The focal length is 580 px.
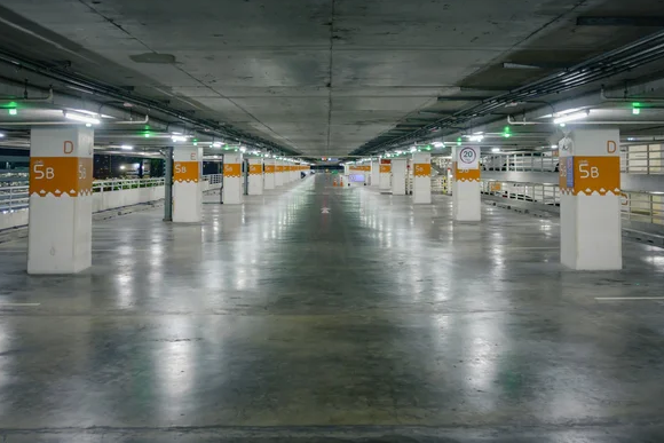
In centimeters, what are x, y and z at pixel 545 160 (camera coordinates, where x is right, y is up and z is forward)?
(1506, 428, 4092)

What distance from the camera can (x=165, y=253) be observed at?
49.1ft

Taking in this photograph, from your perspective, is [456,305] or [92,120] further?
[92,120]

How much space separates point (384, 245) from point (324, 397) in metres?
11.3

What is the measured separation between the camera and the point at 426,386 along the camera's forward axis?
5712 millimetres

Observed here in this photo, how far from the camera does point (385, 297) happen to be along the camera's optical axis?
9862mm

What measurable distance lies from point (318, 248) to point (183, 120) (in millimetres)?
5611

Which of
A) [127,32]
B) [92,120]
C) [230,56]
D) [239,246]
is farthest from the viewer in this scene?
[239,246]

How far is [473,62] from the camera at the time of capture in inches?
344

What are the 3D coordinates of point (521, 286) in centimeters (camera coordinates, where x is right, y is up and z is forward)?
(350, -120, 1069)

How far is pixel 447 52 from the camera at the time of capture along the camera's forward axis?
8.01m

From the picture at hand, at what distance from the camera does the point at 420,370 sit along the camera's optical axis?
6185 millimetres

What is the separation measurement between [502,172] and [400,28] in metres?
39.8

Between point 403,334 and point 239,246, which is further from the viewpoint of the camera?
point 239,246

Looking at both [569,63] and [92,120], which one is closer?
[569,63]

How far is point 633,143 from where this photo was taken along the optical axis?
26452 mm

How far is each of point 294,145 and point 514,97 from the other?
87.5 feet

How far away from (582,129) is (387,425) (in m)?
10.2

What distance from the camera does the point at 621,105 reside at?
36.5 feet

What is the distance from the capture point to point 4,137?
24.1 metres

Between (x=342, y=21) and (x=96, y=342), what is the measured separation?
486 centimetres

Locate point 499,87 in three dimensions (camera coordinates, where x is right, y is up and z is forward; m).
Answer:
(3.30, 2.64, 11.43)

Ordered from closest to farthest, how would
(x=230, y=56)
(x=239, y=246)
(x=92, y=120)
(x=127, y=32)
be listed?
(x=127, y=32)
(x=230, y=56)
(x=92, y=120)
(x=239, y=246)
